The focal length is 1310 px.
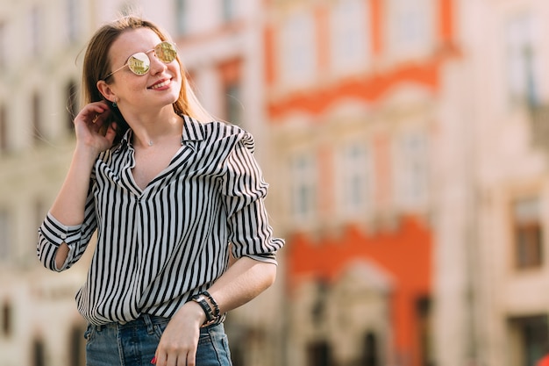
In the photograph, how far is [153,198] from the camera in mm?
2525

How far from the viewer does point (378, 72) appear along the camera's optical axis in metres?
20.5

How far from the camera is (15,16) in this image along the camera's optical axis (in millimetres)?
30469

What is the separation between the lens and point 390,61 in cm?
2016

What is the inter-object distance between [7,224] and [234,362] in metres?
8.94

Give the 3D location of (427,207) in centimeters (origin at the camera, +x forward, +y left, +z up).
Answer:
(1944, -228, -37)

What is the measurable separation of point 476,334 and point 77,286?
1146 cm

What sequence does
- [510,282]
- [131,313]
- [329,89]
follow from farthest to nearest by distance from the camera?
[329,89]
[510,282]
[131,313]

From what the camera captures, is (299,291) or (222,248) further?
(299,291)

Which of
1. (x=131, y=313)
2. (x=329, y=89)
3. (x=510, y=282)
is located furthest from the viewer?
(x=329, y=89)

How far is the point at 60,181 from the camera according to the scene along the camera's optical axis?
2806cm

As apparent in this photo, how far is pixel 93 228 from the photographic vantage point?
8.80ft

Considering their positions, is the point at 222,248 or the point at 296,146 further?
the point at 296,146

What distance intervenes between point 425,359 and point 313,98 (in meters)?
5.00

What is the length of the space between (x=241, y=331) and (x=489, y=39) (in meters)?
7.35

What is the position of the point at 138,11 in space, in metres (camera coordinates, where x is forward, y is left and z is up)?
(2.86, 0.30, 0.37)

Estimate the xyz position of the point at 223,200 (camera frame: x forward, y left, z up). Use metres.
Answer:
(2.56, 0.10, -0.03)

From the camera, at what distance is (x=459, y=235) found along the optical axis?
18984 mm

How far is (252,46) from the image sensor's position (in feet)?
75.9

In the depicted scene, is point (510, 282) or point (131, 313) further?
point (510, 282)

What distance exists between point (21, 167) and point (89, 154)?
27819mm

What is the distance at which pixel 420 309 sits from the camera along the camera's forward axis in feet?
64.4

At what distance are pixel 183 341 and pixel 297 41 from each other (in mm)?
19896
